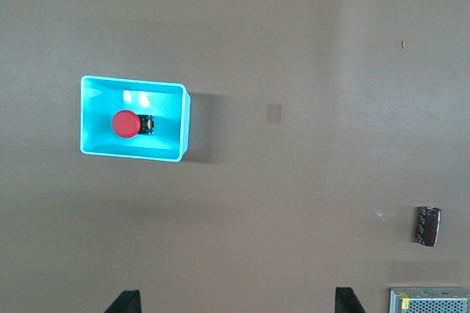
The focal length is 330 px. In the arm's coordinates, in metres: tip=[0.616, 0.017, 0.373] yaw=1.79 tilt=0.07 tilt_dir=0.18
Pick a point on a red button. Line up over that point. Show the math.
Red button: at (127, 125)
Spot straight below the gripper: (255, 174)
Offset right in the image ~ -0.173 m
Offset up in the image ~ 0.085 m
Image right, in the arm's axes = (cos(yaw), sin(yaw)) = (cos(1.79), sin(1.79)) = (-0.217, 0.976)
Image up, in the arm's axes = (-sin(yaw), cos(yaw)) = (-0.976, -0.217)
Move = offset right * image right + offset up * image up = -0.173 * (-0.217, 0.976) + 0.085 * (-0.976, -0.217) = (-0.045, -0.187) m
Target = tip + move = (0.616, 0.017) + (-0.045, -0.187) = (0.571, -0.170) m
Length of the move = sqrt((-0.045)**2 + (-0.187)**2) = 0.192 m
Lined up before moving (within 0.02 m)? 0.192 >= 0.02, so no
